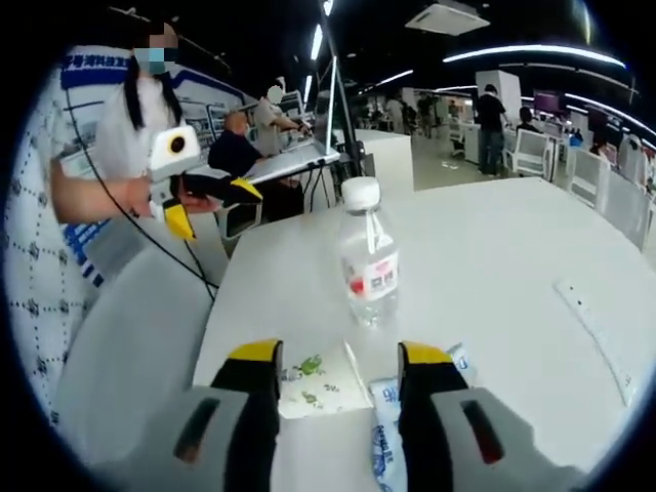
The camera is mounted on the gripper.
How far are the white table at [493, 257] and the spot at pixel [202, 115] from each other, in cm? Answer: Roughly 347.5 cm in a straight line.
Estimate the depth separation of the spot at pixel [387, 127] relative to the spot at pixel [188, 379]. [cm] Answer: It's 446.9 cm deeper.
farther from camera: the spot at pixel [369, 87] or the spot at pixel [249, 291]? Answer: The spot at pixel [369, 87] is farther.
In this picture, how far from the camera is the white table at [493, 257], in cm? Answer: Its depth is about 30.6 cm.
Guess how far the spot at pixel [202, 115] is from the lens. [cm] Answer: The spot at pixel [202, 115] sits about 217.5 cm away.
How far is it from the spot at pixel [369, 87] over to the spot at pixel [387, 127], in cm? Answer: Around 116.0 cm, point to point.
